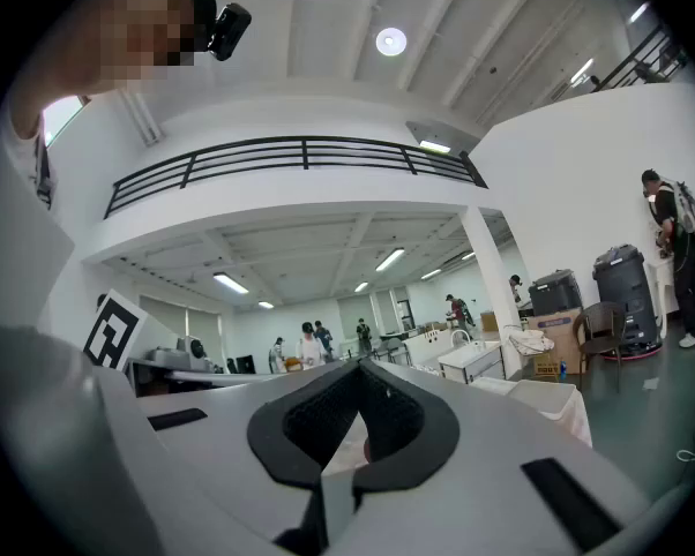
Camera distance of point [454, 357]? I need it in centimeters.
Around 177.2 centimeters.
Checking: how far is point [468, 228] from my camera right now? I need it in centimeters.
About 210.1 centimeters from the camera.
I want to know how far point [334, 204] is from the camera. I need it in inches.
Approximately 63.1 inches.
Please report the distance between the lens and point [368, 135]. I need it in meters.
Somewhere near 2.498 meters.
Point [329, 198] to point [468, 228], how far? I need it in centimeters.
Close to 195.1 centimeters.
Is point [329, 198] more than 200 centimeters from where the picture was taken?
nope
